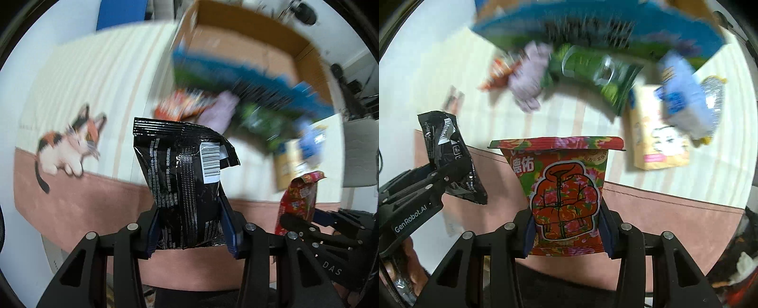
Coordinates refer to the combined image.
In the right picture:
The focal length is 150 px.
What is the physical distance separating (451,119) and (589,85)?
17.0cm

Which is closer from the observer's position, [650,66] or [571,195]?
[571,195]

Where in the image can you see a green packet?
(597,76)

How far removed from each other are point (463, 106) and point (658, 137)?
0.344 meters

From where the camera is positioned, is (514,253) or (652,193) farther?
(652,193)

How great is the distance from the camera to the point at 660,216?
158mm

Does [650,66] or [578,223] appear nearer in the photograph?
[578,223]

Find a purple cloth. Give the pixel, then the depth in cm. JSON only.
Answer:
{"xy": [531, 78], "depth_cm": 15.4}

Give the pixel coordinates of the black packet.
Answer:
(450, 156)

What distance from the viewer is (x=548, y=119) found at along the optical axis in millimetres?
188

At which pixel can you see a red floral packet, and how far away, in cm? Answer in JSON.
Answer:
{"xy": [563, 189], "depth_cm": 8.8}

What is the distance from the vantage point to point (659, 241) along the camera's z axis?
6.3cm

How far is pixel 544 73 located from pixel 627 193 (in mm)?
180

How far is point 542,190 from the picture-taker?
88 millimetres

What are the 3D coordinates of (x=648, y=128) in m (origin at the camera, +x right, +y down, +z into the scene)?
(0.085, -0.035, 0.136)

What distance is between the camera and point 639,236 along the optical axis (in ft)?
0.212

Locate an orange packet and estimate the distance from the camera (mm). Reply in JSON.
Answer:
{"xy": [497, 71], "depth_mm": 162}

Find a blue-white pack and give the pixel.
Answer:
(685, 104)

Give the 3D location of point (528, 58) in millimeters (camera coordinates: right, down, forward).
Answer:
(-49, -126, 143)

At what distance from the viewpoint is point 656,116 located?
0.134 m

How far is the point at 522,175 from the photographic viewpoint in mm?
86

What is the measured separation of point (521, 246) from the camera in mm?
64

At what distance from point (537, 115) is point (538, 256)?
0.743ft
